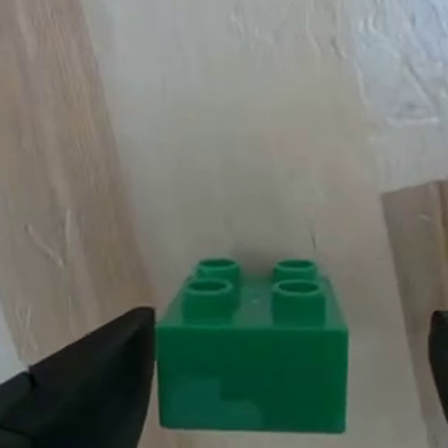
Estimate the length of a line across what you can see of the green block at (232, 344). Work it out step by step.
Actual size: about 3.2 cm
Edges: (156, 343), (346, 347)
Apparent size = sqrt((346 - 156)^2 + (347 - 343)^2) = 190 px
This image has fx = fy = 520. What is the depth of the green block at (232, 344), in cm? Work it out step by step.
Depth = focal length * actual size / apparent size = 520 * 3.2 / 190 = 8.8 cm
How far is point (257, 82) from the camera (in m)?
0.11
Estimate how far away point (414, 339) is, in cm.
11.9
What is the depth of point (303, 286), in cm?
9.9
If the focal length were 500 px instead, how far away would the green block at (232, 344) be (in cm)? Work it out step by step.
Depth = focal length * actual size / apparent size = 500 * 3.2 / 190 = 8.4 cm
